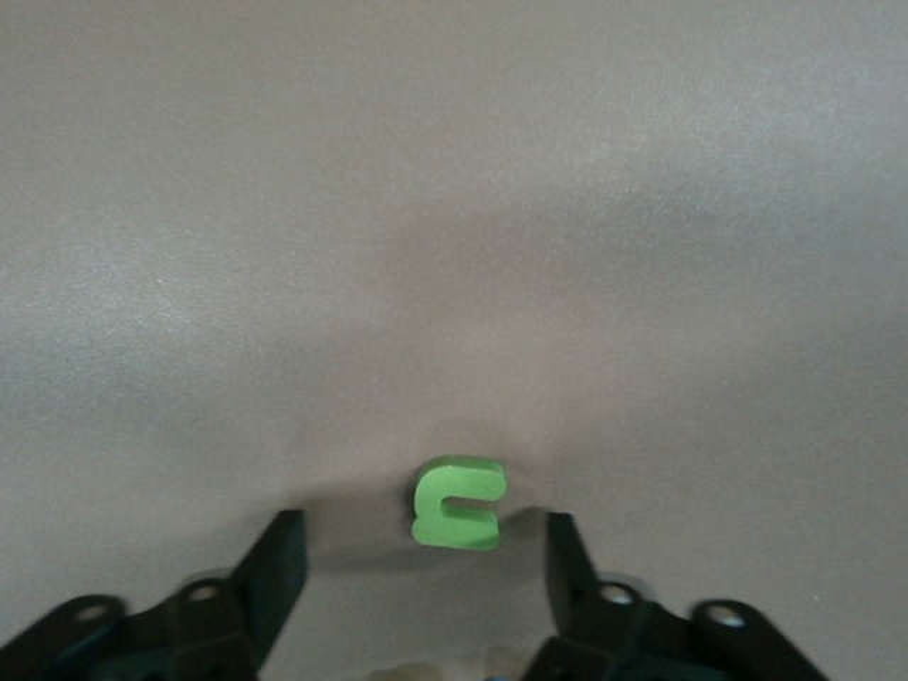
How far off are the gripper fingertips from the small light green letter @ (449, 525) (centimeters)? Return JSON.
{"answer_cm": 2}

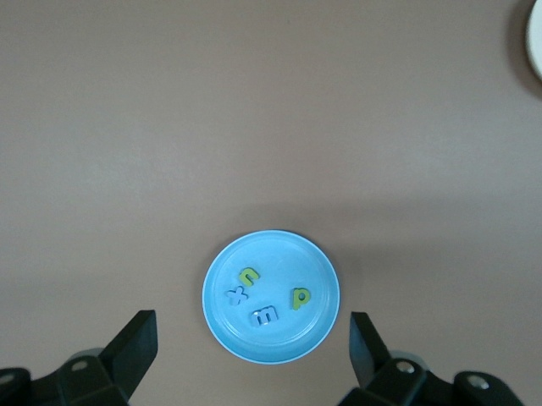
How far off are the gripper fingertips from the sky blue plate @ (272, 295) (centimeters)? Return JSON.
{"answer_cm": 34}

